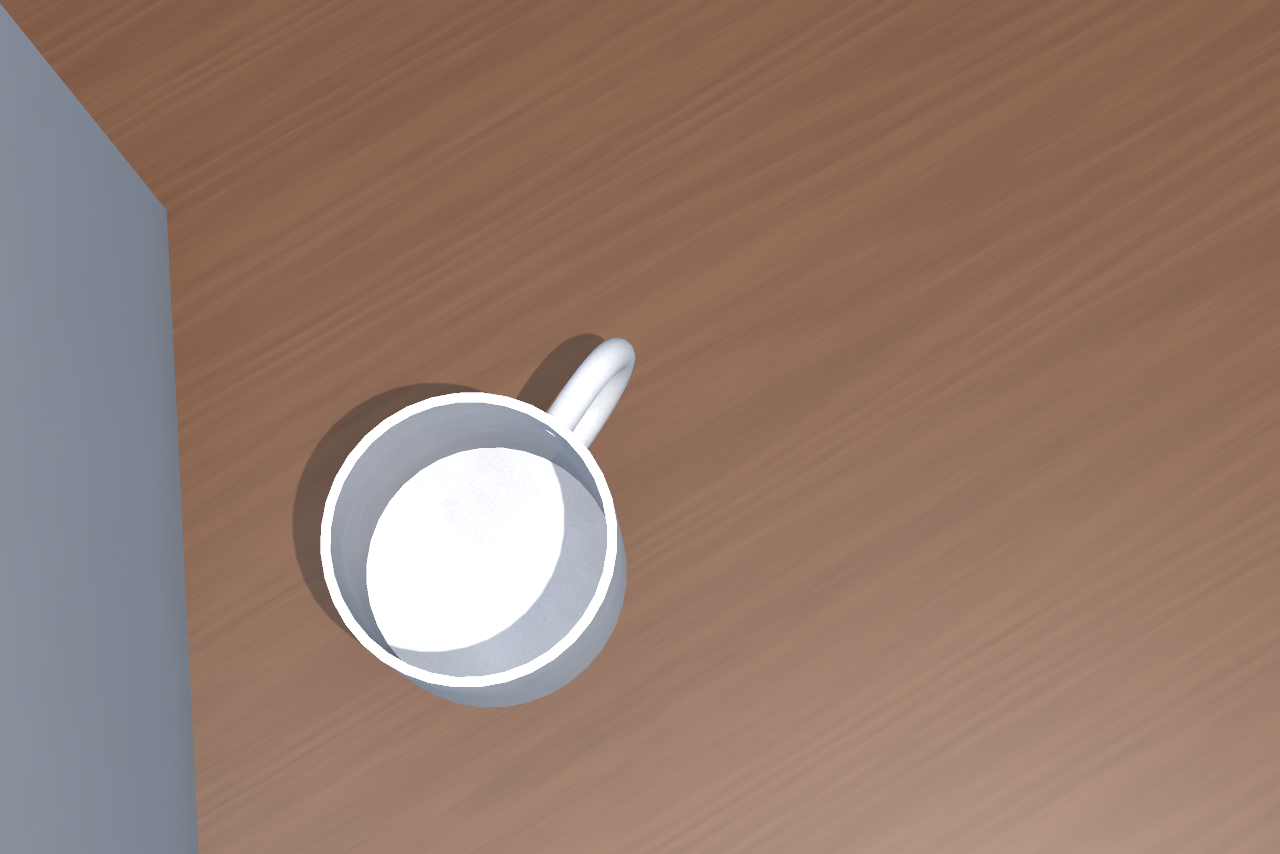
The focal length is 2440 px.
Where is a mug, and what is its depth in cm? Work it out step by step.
Pixel: (483, 539)
Edge pixels: (468, 704), (479, 392)
Span in the image = √((479 − 468)² + (704 − 392)²) = 312 px
True span ≈ 9.6 cm
Distance = focal length × true span / span in the image = 2440 × 9.6 / 312 = 75.1 cm
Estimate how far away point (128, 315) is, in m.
0.746
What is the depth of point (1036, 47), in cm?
82.1
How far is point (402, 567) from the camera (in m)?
0.790
